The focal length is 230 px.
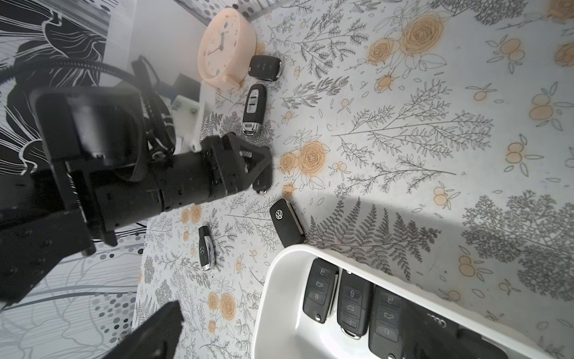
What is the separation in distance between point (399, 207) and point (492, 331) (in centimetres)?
11.7

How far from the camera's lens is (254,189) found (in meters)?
0.347

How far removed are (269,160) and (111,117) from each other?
7.54 inches

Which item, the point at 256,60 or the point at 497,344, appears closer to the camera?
the point at 497,344

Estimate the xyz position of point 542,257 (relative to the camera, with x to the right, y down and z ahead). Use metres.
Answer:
(0.195, 0.056, 0.168)

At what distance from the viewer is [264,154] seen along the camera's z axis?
32.4 centimetres

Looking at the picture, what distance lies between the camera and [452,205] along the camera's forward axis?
0.207 meters

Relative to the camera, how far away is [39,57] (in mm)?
476

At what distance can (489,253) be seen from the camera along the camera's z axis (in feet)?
0.612

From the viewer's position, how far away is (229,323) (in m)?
0.363

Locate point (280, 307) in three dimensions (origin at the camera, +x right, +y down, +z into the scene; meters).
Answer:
(-0.008, 0.143, 0.267)

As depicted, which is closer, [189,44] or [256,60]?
[256,60]

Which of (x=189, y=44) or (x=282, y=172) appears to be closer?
(x=282, y=172)

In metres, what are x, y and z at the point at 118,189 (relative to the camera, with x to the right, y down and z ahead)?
(-0.153, 0.008, 0.207)

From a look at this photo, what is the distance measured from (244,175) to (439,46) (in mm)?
245

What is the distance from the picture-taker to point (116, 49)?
42.2 centimetres

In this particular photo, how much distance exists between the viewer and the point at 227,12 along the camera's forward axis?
1.360 feet

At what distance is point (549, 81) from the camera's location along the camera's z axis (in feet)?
0.589

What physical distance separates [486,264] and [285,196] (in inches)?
8.87

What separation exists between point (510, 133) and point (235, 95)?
389 mm

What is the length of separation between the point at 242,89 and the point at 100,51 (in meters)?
0.411

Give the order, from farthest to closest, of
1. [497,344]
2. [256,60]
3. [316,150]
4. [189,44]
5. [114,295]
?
[114,295] → [189,44] → [256,60] → [316,150] → [497,344]

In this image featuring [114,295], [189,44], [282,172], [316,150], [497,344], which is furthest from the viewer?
[114,295]
